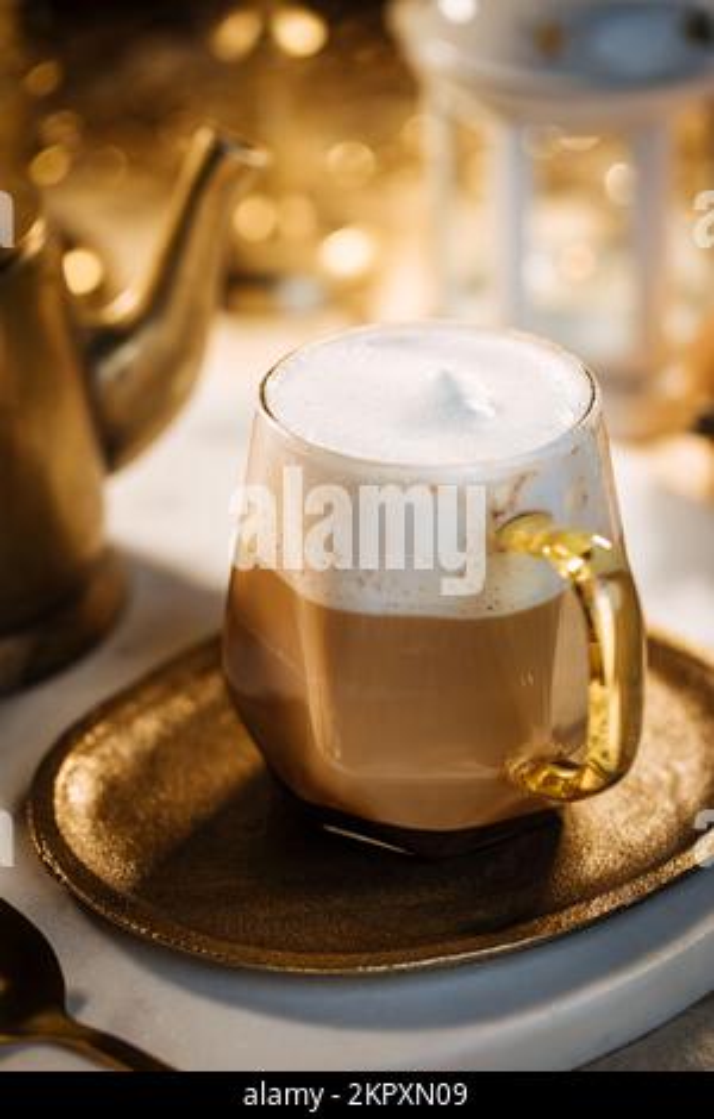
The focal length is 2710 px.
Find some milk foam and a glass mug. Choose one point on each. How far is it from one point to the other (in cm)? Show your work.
Milk foam: pixel (431, 434), depth ≈ 58.6 cm
Glass mug: pixel (415, 648), depth ≈ 58.9 cm
Offset in the image plane ≈ 4.6 cm
Depth offset = 58.9 − 58.6 = 0.3 cm
Distance = √(offset in the image plane² + depth offset²) = √(4.6² + 0.3²) = 4.6 cm
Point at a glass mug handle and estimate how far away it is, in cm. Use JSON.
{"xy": [603, 658], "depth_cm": 57.9}
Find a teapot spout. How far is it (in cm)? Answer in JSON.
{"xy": [170, 303], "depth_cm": 74.2}
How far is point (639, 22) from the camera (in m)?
0.820
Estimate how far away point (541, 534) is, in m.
0.575
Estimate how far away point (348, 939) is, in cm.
59.5
